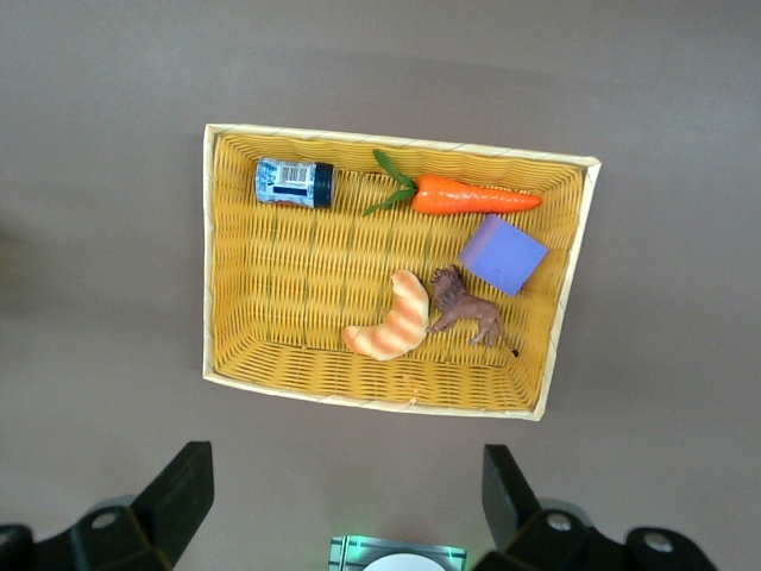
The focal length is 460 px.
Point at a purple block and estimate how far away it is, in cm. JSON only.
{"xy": [501, 255], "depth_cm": 46.9}
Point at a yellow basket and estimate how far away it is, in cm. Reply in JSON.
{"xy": [297, 274], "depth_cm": 54.2}
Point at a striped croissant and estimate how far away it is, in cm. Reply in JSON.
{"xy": [384, 342], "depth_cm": 52.5}
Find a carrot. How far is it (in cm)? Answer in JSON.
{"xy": [440, 195], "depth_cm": 48.1}
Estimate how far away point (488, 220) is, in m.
0.502
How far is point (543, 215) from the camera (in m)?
0.509
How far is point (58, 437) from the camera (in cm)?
61.1
